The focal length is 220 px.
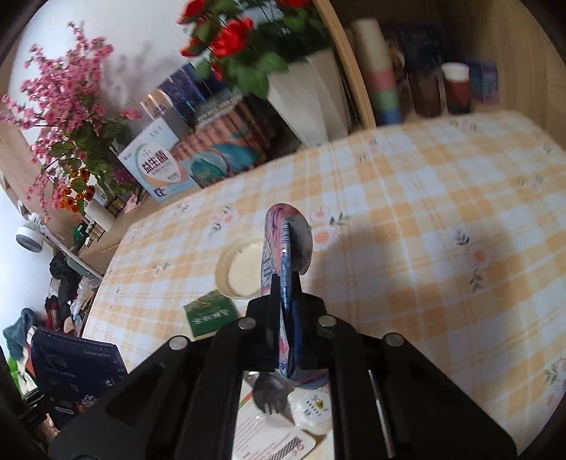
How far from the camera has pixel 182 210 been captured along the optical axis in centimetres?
46.8

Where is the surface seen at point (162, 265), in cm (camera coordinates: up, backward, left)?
(-7.3, -36.0, 22.8)

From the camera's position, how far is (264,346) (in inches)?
2.79

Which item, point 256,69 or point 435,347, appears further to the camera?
point 256,69

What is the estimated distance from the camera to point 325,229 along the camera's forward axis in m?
0.251

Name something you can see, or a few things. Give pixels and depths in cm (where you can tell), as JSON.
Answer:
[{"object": "black plastic fork", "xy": [271, 389], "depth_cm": 14.5}, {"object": "small green packet", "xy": [211, 313], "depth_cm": 21.8}, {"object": "printed paper slip", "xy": [272, 440]}, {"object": "small round white packet", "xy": [312, 407], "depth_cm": 12.2}, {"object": "round white lid", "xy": [242, 270], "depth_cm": 26.6}]

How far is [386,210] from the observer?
0.229 m

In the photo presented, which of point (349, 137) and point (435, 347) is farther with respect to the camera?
point (349, 137)

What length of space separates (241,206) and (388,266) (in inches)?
10.06

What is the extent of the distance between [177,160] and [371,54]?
1.560ft

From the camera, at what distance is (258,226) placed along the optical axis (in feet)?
1.011

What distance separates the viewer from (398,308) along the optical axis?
0.159 m

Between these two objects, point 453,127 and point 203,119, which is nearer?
point 453,127

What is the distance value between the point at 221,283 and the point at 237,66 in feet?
1.084

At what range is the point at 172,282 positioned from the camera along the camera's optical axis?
313 mm

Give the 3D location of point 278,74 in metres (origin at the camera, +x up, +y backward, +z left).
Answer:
(0.250, -0.296, 0.009)

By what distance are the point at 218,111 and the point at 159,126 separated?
0.165 meters

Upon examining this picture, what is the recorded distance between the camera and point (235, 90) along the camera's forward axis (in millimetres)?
473
